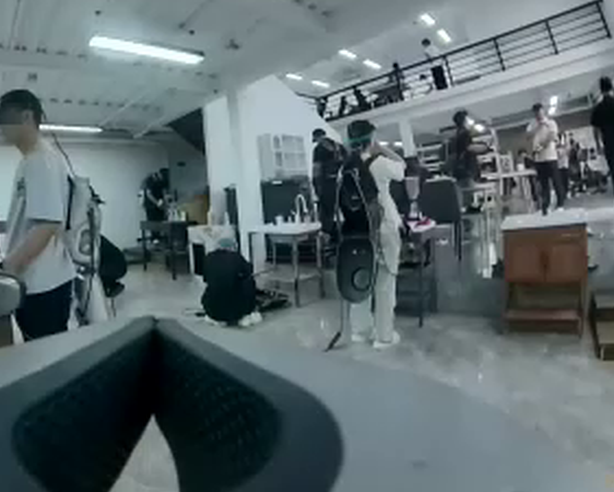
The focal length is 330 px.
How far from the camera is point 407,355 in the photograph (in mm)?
2604

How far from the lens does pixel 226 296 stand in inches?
120.59

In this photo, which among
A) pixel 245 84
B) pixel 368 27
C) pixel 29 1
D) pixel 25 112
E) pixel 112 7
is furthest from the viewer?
pixel 245 84

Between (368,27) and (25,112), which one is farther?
(368,27)

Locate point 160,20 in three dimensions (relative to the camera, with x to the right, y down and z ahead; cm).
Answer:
(-121.5, -207.7, 237.6)

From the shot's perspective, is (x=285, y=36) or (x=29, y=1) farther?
(x=285, y=36)

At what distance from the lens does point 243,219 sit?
425.3 centimetres

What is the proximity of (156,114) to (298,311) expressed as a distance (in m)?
3.400

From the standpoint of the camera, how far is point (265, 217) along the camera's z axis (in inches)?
171.61

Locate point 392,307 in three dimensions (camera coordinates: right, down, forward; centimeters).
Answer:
(63.3, 45.4, 270.4)

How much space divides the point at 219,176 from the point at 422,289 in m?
3.077

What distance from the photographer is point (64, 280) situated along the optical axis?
1.168m

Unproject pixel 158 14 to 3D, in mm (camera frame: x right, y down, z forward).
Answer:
(-1177, -2050, 2246)

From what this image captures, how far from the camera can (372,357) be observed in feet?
8.559

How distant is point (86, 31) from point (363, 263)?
10.481 ft

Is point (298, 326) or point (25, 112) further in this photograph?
point (298, 326)

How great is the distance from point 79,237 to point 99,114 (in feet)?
12.478

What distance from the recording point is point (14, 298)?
17.0cm

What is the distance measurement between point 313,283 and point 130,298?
7.293ft

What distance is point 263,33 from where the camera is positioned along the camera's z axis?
314.3 centimetres

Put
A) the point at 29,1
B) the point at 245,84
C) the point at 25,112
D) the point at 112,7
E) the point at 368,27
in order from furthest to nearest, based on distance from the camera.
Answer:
the point at 245,84 > the point at 368,27 > the point at 112,7 > the point at 29,1 > the point at 25,112

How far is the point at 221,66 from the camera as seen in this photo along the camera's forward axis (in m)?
3.796

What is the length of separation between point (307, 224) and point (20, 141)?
3.140 m
